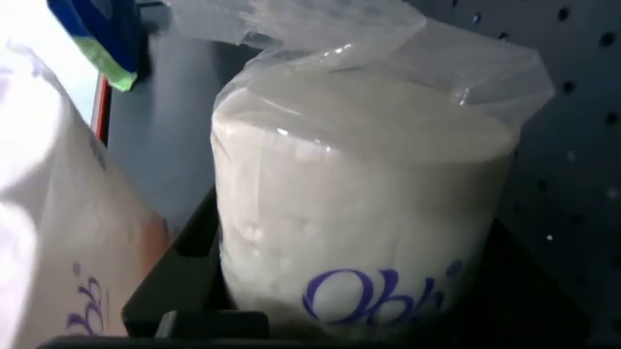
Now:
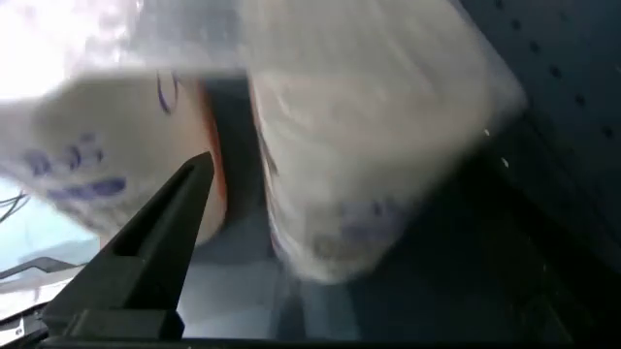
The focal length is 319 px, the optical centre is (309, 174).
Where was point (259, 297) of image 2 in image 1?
out of view
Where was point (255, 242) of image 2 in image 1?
out of view
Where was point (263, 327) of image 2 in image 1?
out of view
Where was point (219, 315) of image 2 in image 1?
out of view
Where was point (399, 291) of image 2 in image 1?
out of view
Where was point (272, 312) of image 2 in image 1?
out of view
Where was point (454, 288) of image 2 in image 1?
out of view
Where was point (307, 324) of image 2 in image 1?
out of view
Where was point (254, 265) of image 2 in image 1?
out of view
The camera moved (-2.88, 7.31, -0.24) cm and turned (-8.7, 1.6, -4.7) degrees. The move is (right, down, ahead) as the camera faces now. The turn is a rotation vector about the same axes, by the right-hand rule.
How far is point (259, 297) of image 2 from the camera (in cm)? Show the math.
In image 1: out of view, so can't triangulate
Estimated depth ≈ 19.8 cm
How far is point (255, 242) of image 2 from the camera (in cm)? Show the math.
In image 1: out of view, so can't triangulate
Estimated depth ≈ 21.4 cm
